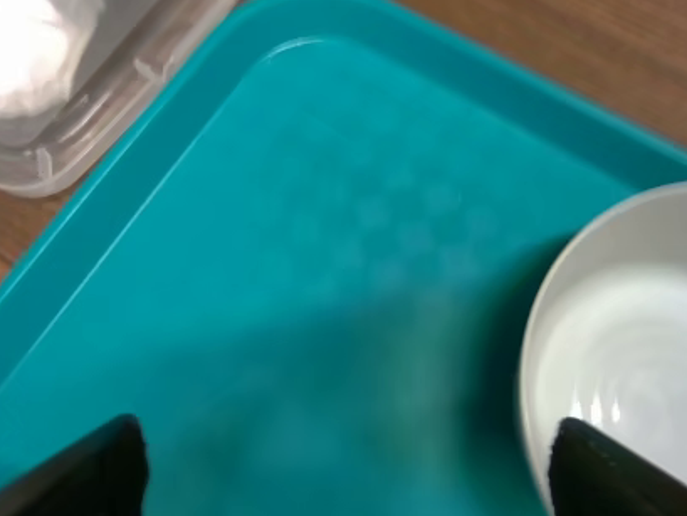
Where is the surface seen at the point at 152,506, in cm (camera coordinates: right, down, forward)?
(-6.1, 7.9, 17.4)

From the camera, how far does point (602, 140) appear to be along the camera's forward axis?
0.203 metres

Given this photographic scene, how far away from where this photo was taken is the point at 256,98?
21.6 centimetres

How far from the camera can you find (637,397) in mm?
178

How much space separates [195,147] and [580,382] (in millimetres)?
163

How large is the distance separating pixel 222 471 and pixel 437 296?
0.302 ft

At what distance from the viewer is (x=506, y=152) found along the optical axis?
20.7 cm

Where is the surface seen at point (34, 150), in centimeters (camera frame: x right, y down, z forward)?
(-11.7, -4.1, 20.6)

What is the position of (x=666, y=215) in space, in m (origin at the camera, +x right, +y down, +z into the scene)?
(0.103, -0.013, 0.172)

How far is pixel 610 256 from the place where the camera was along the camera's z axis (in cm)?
17.9

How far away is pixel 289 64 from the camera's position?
0.221 metres

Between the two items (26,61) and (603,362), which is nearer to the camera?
(603,362)

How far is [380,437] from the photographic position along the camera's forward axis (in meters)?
0.179

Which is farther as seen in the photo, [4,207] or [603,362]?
[4,207]

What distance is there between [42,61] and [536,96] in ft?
0.612

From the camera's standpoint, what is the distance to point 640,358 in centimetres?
18.2

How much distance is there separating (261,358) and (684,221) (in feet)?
0.480

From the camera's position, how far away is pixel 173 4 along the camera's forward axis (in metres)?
0.223

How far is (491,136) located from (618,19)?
82mm

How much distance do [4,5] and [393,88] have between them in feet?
0.502
